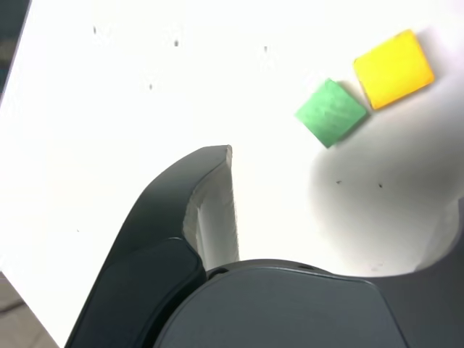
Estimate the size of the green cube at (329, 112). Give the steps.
Real size ≈ 3.8 cm
Opposite edges: (311, 131), (348, 95)
Apparent size = √((348 - 311)² + (131 - 95)²) = 52 px
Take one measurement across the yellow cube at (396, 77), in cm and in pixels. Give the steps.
Real size ≈ 4.0 cm
Opposite edges: (380, 45), (405, 95)
Apparent size = √((405 - 380)² + (95 - 45)²) = 56 px
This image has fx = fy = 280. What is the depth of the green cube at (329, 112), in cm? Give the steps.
Distance = focal length × real size / apparent size = 280 × 3.8 / 52 = 20.5 cm
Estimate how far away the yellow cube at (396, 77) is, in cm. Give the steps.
Distance = focal length × real size / apparent size = 280 × 4.0 / 56 = 20.0 cm
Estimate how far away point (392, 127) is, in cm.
23.8
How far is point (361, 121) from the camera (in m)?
0.247
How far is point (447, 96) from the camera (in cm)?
21.9
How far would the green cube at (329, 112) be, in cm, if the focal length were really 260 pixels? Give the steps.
Distance = focal length × real size / apparent size = 260 × 3.8 / 52 = 19.0 cm
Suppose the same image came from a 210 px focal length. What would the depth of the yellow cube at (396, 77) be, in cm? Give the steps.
Distance = focal length × real size / apparent size = 210 × 4.0 / 56 = 15.0 cm
